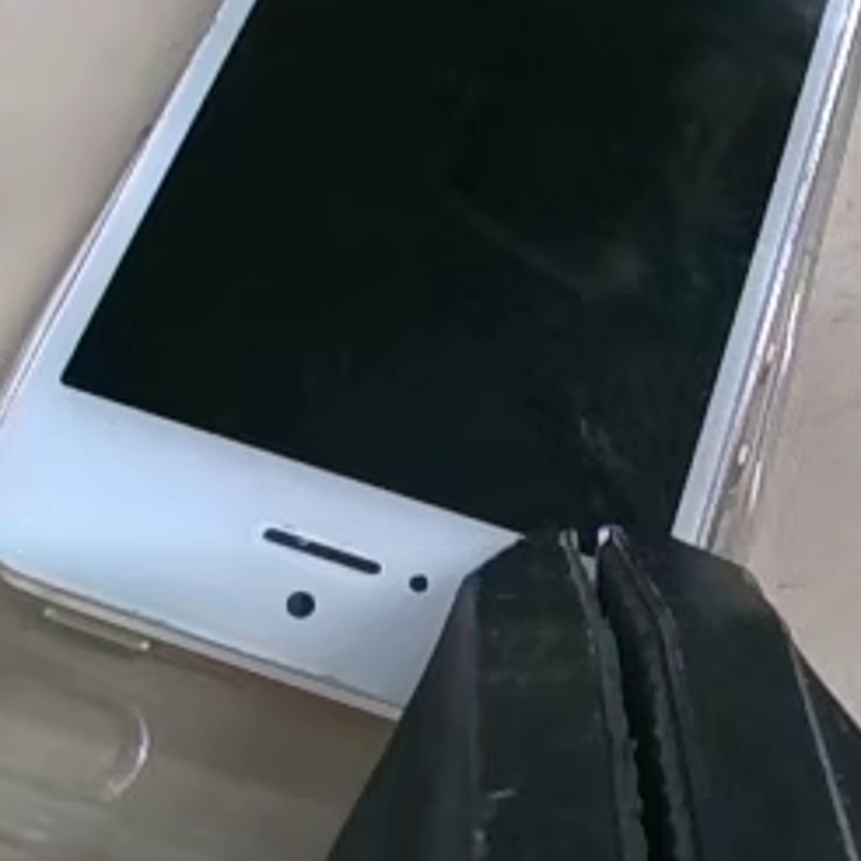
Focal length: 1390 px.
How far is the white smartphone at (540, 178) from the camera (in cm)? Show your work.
Real span: about 5.3 cm
Endpoints: (193, 57), (788, 265)
Span in pixels = sqrt((788 - 193)^2 + (265 - 57)^2) = 630 px
Distance = focal length * real span / span in pixels = 1390 * 5.3 / 630 = 11.7 cm
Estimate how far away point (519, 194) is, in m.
0.113
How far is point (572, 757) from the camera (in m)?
0.068
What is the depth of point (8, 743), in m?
0.095
